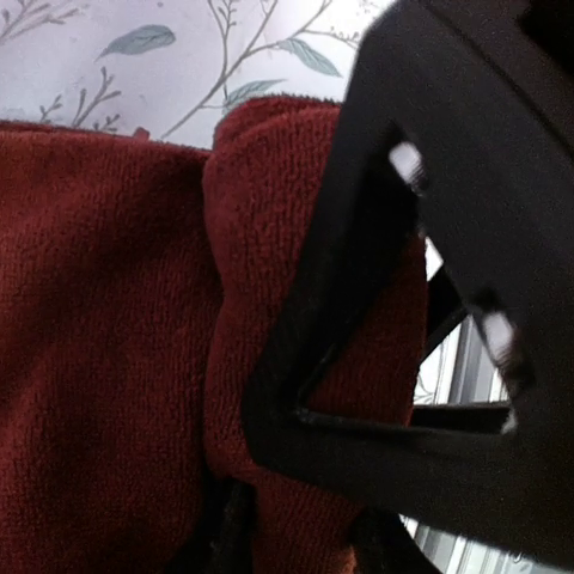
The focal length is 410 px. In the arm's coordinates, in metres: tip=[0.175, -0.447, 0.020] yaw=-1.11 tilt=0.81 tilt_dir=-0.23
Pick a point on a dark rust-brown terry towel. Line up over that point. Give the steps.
Dark rust-brown terry towel: at (103, 275)
Where the gripper would land: (275, 476)
Error right in the image ≈ -0.045 m
Error up in the image ≈ 0.051 m
Image right, in the arm's axes = (cos(yaw), sin(yaw)) = (cos(-1.11), sin(-1.11)) = (0.445, -0.896)
Image up, in the arm's axes = (-sin(yaw), cos(yaw)) = (0.896, 0.445)
Move = error right × image right + error up × image up = -0.045 × (0.445, -0.896) + 0.051 × (0.896, 0.445) = (0.026, 0.063) m
Target = tip + move = (0.175, -0.447) + (0.026, 0.063) = (0.201, -0.384) m
Length of the move = √(0.026² + 0.063²) = 0.068 m
Lined up before moving (within 0.02 m)? 0.068 ≥ 0.02, so no
